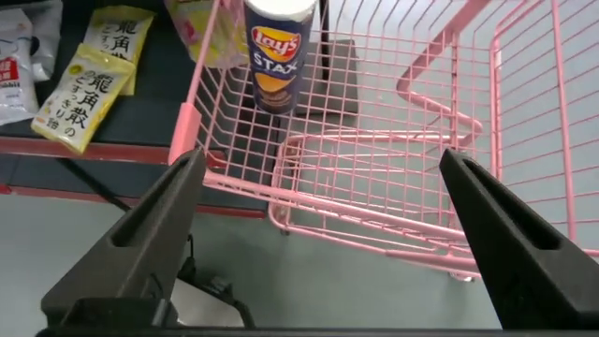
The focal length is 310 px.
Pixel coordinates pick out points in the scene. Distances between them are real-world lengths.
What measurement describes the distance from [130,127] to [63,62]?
217 mm

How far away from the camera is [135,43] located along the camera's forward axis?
1.932 feet

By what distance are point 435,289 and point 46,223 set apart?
1.29 meters

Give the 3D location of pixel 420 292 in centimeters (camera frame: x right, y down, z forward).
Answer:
(38.0, 37.8, 94.2)

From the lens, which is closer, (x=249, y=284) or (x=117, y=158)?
(x=117, y=158)

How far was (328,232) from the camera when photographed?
38.17 inches

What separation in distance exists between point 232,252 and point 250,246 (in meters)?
0.06

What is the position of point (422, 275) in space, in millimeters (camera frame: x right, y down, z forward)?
(390, 330, 953)

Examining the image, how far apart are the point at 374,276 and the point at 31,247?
1147 mm

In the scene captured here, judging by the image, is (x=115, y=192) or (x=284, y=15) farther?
(x=115, y=192)

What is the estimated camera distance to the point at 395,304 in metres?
0.94

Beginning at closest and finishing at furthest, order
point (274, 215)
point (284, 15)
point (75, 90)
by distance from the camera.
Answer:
1. point (284, 15)
2. point (75, 90)
3. point (274, 215)

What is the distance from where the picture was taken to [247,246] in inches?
39.41

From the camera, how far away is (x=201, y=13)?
19.33 inches

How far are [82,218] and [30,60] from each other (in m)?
0.62

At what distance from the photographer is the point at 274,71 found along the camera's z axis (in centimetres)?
33.2

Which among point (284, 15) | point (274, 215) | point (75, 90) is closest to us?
point (284, 15)

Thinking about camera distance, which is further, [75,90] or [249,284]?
[249,284]

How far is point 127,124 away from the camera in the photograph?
569mm

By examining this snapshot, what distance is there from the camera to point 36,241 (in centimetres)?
104.0

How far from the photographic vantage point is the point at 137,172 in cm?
96.3

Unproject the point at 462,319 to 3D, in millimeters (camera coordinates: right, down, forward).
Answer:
(496, 449, 915)

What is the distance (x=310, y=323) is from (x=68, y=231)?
0.85 m
